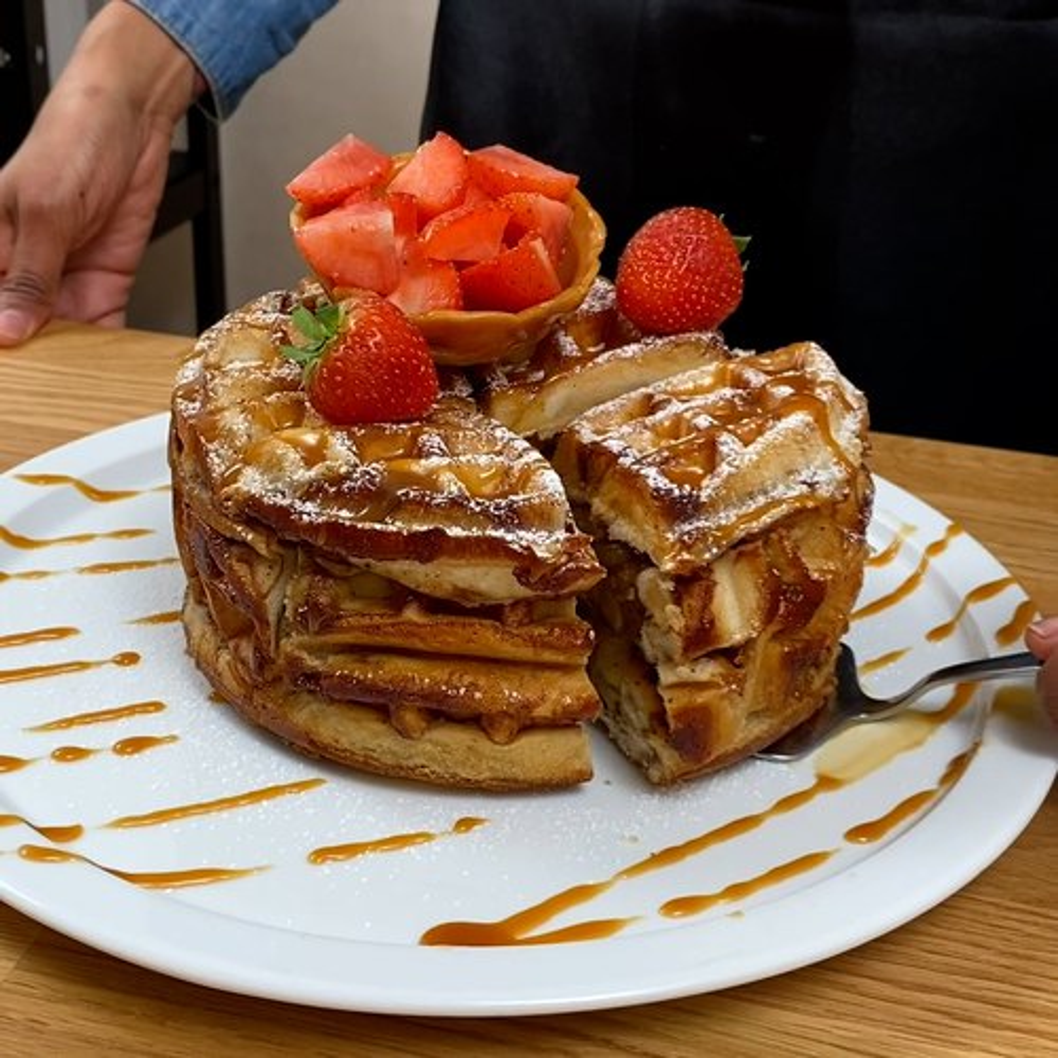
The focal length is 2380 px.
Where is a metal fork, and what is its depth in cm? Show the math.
Position in the image: (883, 707)
Opposite edges: (758, 752), (1029, 652)
Span in pixels = √((1029 − 758)² + (752 − 652)²) = 289 px
Real span ≈ 8.0 cm
Depth = focal length × real span / span in pixels = 2380 × 8.0 / 289 = 65.9 cm
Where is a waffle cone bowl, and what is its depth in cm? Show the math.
Position in the image: (506, 326)
Opposite edges: (331, 297), (597, 271)
Span in pixels = √((597 − 331)² + (297 − 271)²) = 267 px
Real span ≈ 7.4 cm
Depth = focal length × real span / span in pixels = 2380 × 7.4 / 267 = 66.0 cm
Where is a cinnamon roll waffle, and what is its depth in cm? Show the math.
Position in the image: (525, 553)
Opposite edges: (183, 553), (862, 546)
Span in pixels = √((862 − 183)² + (553 − 546)²) = 679 px
Real span ≈ 18.0 cm
Depth = focal length × real span / span in pixels = 2380 × 18.0 / 679 = 63.1 cm
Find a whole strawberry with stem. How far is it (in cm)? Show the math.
Position in the image: (365, 360)
Opposite edges: (290, 316), (432, 403)
Span in pixels = √((432 − 290)² + (403 − 316)²) = 167 px
Real span ≈ 4.4 cm
Depth = focal length × real span / span in pixels = 2380 × 4.4 / 167 = 62.7 cm
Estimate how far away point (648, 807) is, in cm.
63.1
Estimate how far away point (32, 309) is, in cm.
89.3
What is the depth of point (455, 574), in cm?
61.0
